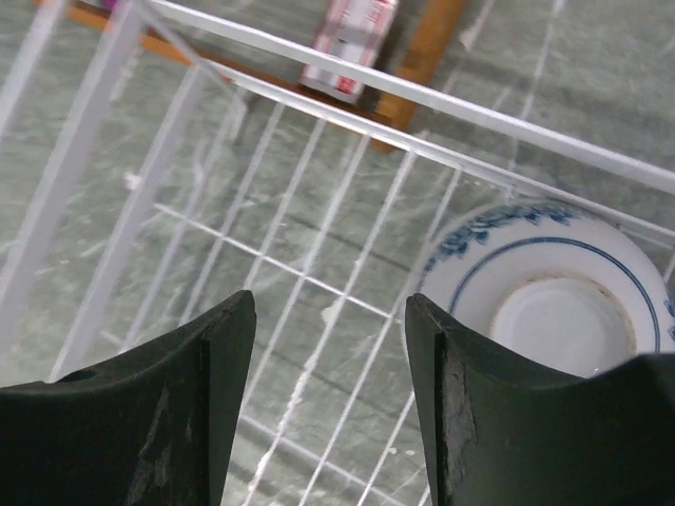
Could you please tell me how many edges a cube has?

Twelve edges

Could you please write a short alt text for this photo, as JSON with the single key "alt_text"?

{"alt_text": "A white wire rack holding a piece of white crockery with blue decoration, seen between two black gripper fingers."}

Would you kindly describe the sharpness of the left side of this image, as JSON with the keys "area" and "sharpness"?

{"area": "left side", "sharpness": "blurry"}

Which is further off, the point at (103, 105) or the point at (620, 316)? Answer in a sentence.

Of the point at (103, 105) and the point at (620, 316), the more remote from the camera is the point at (103, 105).

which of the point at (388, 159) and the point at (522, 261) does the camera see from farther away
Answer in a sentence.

Depth comparison of the point at (388, 159) and the point at (522, 261): the farther is the point at (388, 159).

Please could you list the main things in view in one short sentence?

There is a white wire rack, a white dish with blue patterning, two black gripper fingers, a red-and-white item, some brown wood-like pieces and a mottled grey-green surface.

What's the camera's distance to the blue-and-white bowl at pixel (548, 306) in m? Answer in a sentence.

The camera is separated from the blue-and-white bowl at pixel (548, 306) by 0.144 metres.

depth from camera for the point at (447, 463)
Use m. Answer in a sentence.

The image puts the point at (447, 463) at a depth of 0.087 metres.

